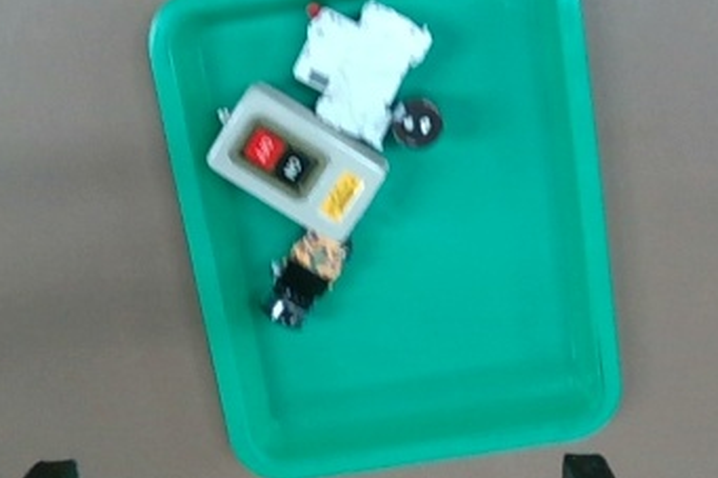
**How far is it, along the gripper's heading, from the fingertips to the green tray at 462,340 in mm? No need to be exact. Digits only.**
391

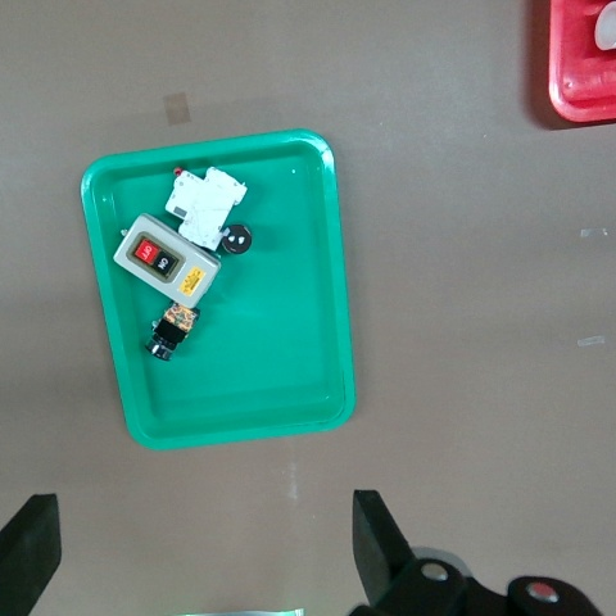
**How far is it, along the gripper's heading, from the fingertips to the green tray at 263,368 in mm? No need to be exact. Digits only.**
418

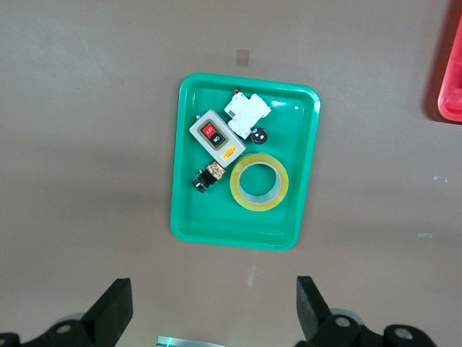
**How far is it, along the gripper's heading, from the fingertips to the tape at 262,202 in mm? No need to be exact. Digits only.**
375

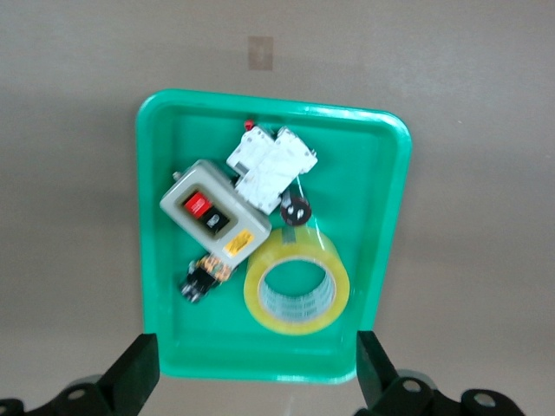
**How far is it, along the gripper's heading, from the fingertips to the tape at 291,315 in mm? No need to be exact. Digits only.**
205

